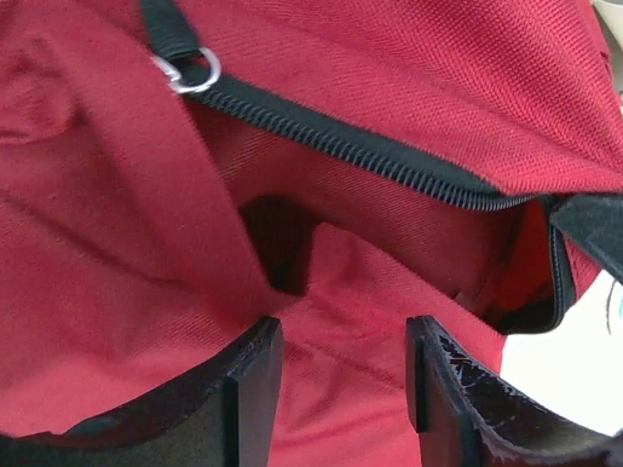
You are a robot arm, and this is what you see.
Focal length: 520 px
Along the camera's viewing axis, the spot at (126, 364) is 171mm out.
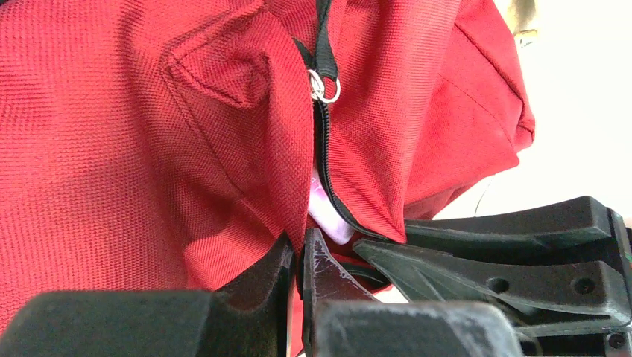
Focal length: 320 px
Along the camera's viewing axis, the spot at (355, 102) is 149mm out.
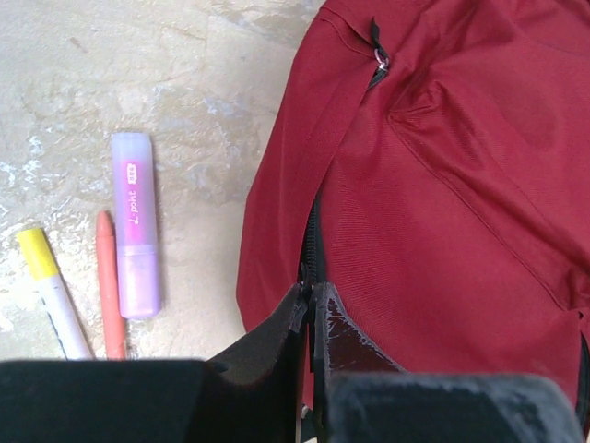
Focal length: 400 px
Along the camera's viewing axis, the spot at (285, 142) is 206mm out.
